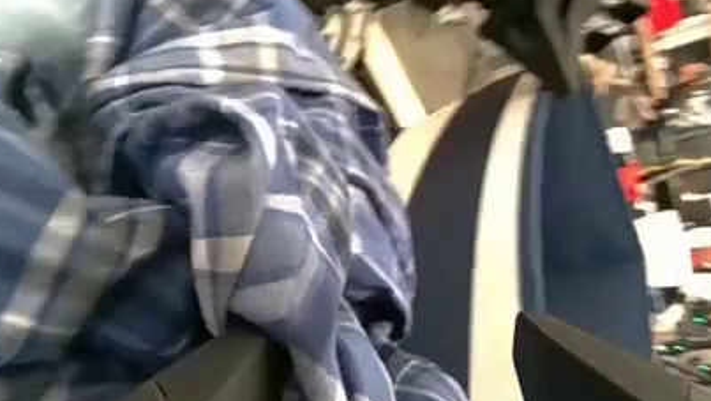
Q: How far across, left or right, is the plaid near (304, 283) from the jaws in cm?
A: Left 1.6 centimeters.
